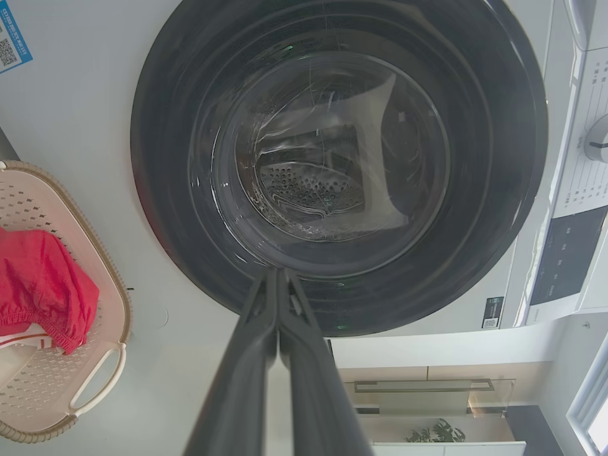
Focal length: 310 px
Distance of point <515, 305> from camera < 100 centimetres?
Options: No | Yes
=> Yes
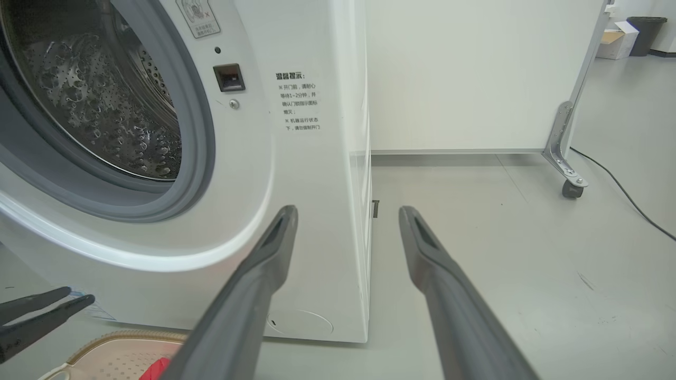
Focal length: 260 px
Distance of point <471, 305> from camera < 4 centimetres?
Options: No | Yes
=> No
